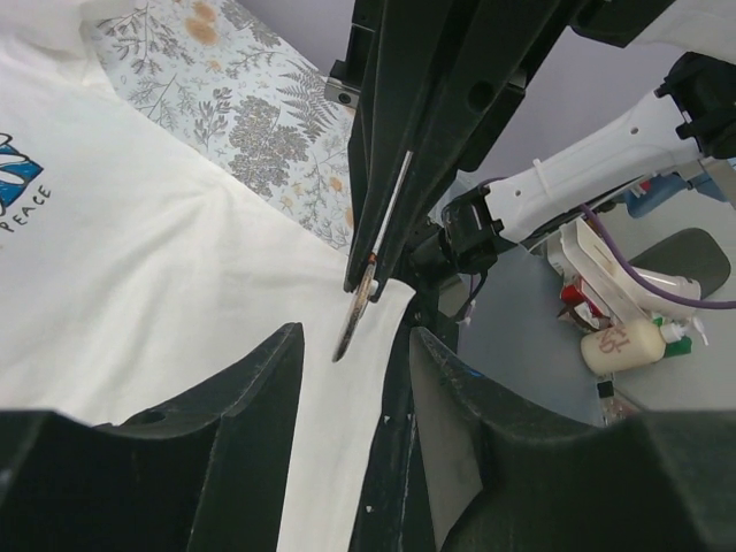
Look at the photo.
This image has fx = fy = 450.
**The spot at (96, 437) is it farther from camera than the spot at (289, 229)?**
No.

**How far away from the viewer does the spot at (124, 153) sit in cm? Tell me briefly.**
I'd estimate 41.7 cm.

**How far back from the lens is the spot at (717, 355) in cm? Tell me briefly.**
85.8 cm or so.

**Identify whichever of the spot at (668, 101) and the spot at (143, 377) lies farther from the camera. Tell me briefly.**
That's the spot at (668, 101).

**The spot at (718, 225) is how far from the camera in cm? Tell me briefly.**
The spot at (718, 225) sits about 188.8 cm away.

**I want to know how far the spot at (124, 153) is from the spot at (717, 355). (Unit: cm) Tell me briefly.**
It comes to 104.3 cm.

